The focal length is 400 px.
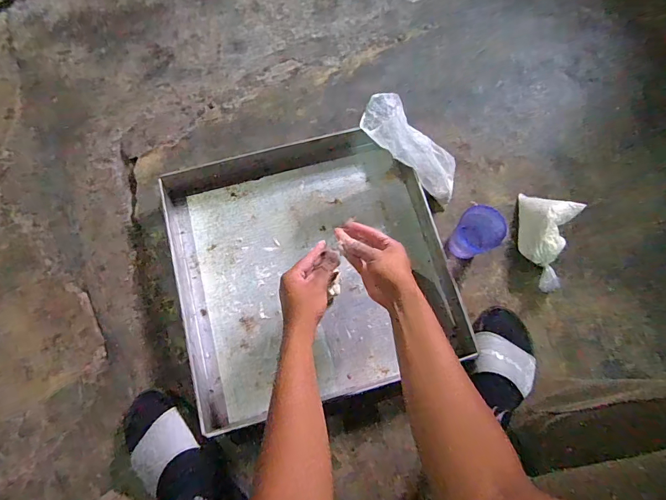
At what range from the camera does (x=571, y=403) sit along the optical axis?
45.5cm

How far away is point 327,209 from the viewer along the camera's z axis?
756mm

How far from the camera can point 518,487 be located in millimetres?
359

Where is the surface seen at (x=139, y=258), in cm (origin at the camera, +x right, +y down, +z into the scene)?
(-35.5, 1.5, 73.0)

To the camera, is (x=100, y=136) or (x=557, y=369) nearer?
(x=557, y=369)

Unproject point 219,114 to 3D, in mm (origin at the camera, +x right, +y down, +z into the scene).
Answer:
(-229, -275, 808)

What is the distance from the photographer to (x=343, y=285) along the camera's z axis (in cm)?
73.3

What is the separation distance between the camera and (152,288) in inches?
28.17

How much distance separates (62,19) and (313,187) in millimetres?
656

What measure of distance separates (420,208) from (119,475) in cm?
68.4

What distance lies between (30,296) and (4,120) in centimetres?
36.5

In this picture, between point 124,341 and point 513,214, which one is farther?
point 513,214

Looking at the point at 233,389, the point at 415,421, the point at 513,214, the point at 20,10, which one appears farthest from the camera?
the point at 20,10

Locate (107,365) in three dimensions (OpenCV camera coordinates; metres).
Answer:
(-0.386, 0.199, 0.683)

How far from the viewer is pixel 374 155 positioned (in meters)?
0.783

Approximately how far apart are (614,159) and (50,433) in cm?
109.8

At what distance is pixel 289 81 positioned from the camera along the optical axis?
0.827 meters

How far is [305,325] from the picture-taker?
0.531m

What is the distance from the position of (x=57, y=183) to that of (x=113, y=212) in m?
0.127

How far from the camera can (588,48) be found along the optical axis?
2.803 ft

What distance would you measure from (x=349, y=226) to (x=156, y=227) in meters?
0.371

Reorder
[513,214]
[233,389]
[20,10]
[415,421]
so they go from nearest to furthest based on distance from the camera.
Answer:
[415,421] < [233,389] < [513,214] < [20,10]

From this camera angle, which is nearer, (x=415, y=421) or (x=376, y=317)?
(x=415, y=421)
